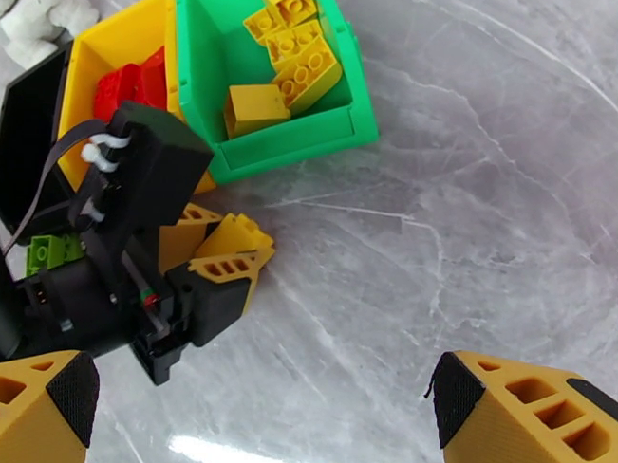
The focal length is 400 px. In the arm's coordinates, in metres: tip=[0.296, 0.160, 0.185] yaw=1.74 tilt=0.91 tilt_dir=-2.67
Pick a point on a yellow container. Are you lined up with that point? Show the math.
Yellow container: at (134, 33)
Going straight down, the gripper lands at: (361, 347)
Offset right in the image ~ -0.178 m
Offset up in the image ~ 0.275 m
Image right, in the arm's axes = (cos(yaw), sin(yaw)) = (cos(1.74), sin(1.74)) = (-0.168, 0.986)
Image up, in the arm's axes = (-sin(yaw), cos(yaw)) = (-0.986, -0.168)
Move = offset right * image right + offset up * image up = -0.178 * (-0.168, 0.986) + 0.275 * (-0.986, -0.168) = (-0.241, -0.222) m
Target = tip + move = (0.296, 0.160) + (-0.241, -0.222) = (0.055, -0.062) m
Distance to move = sqrt((-0.241)**2 + (-0.222)**2) = 0.328 m
Lined up (within 0.02 m)? 0.328 >= 0.02, so no
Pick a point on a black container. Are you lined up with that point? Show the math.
Black container: at (28, 121)
Going straight down, the gripper lands at: (361, 347)
Offset right in the image ~ -0.342 m
Offset up in the image ~ 0.226 m
Image right, in the arm's axes = (cos(yaw), sin(yaw)) = (cos(1.74), sin(1.74)) = (-0.168, 0.986)
Image up, in the arm's axes = (-sin(yaw), cos(yaw)) = (-0.986, -0.168)
Move = offset right * image right + offset up * image up = -0.342 * (-0.168, 0.986) + 0.226 * (-0.986, -0.168) = (-0.165, -0.375) m
Target = tip + move = (0.296, 0.160) + (-0.165, -0.375) = (0.131, -0.215) m
Distance to move = sqrt((-0.165)**2 + (-0.375)**2) = 0.410 m
Lined up (within 0.02 m)? 0.410 >= 0.02, so no
